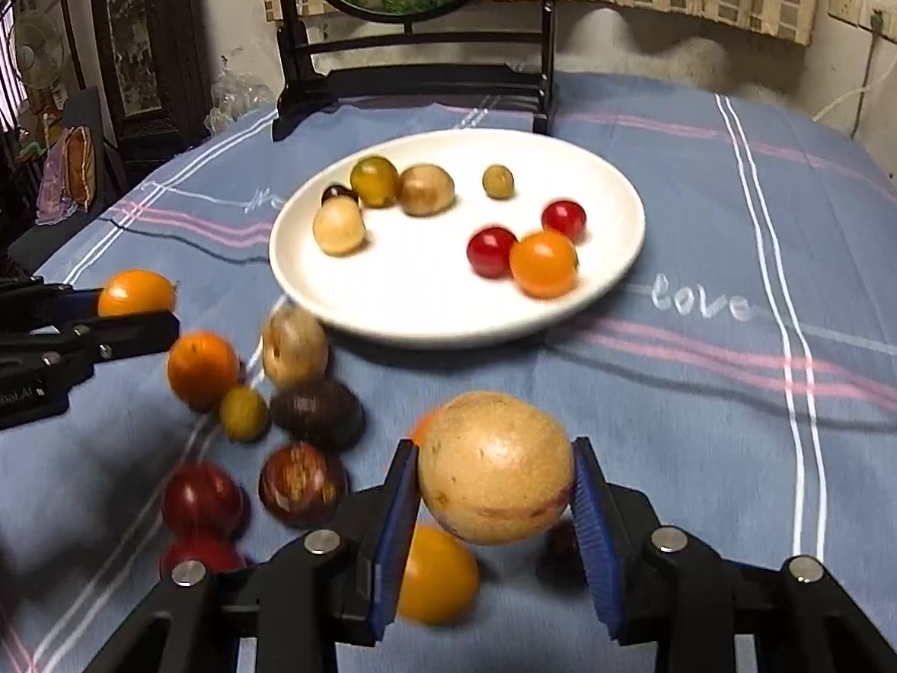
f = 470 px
If the red tomato at (201, 498) had been mistakenly moved to exactly where the pale round fruit at (497, 467) is, which way would it need to go back in the image, right or left?
left

Suppose someone insists the red tomato at (201, 498) is not farther from the camera than the pale round fruit at (497, 467). Are they right or wrong?
wrong

Splitting the image with a vertical line between the red tomato at (201, 498) and the pale round fruit at (497, 467), is the red tomato at (201, 498) in the left or right part?
left

